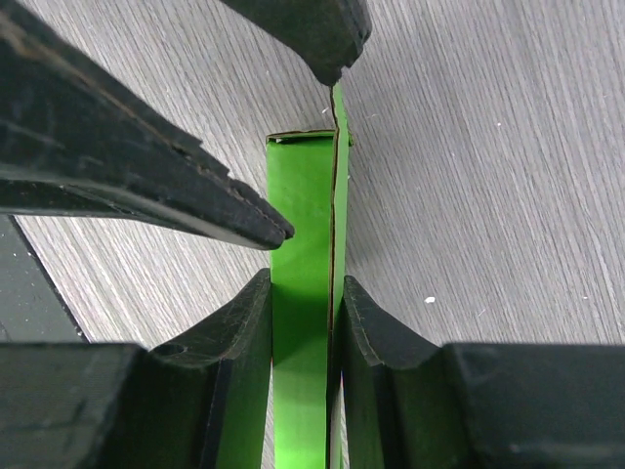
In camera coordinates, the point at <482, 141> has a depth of 18.7 cm.
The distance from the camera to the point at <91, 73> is 3.8 cm.
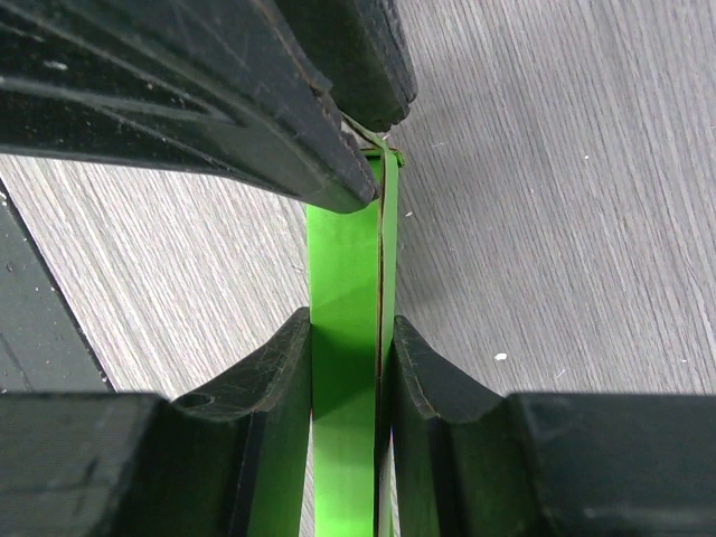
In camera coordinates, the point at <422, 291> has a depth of 20.2 cm.
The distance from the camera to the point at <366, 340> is 12.1 cm.
